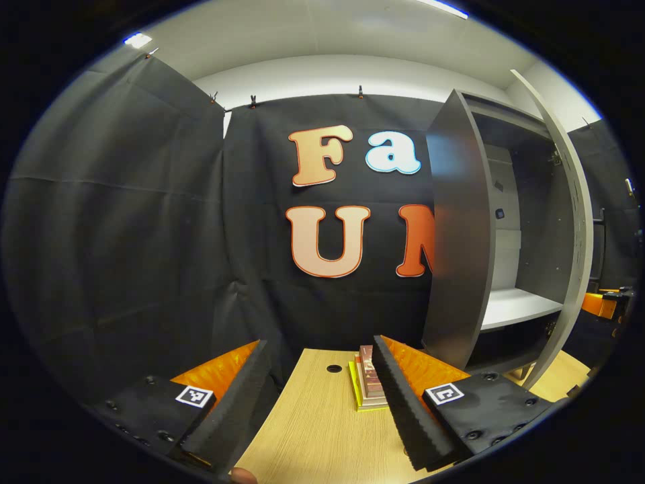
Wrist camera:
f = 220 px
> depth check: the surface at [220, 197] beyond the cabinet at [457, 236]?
yes
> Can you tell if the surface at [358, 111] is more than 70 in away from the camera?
no
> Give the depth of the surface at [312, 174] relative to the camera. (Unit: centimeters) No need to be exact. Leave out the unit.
84
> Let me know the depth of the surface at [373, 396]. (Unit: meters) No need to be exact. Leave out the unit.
0.39
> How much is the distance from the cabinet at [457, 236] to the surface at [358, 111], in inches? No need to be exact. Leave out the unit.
32
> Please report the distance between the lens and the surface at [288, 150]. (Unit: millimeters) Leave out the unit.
862
